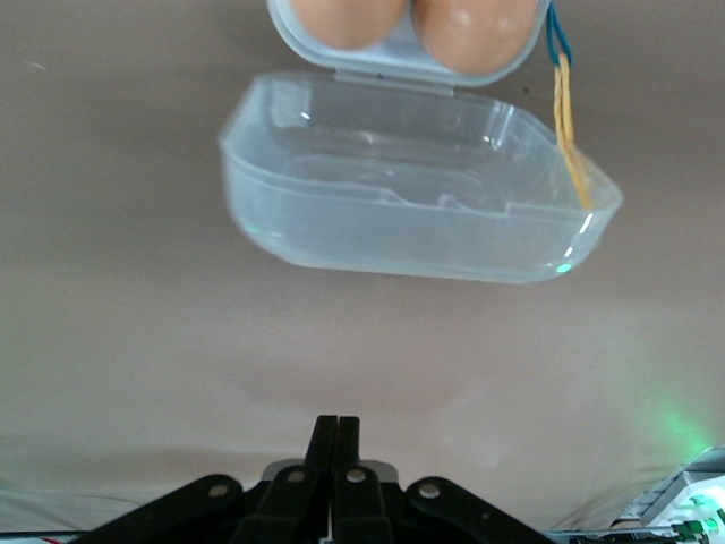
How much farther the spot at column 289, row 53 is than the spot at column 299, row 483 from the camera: 7.8 cm.
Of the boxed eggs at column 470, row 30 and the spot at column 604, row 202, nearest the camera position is the boxed eggs at column 470, row 30.
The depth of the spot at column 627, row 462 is 53.1 cm.
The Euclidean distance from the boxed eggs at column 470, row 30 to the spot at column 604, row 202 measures 12.6 cm.
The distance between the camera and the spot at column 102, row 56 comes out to 18.8 cm.
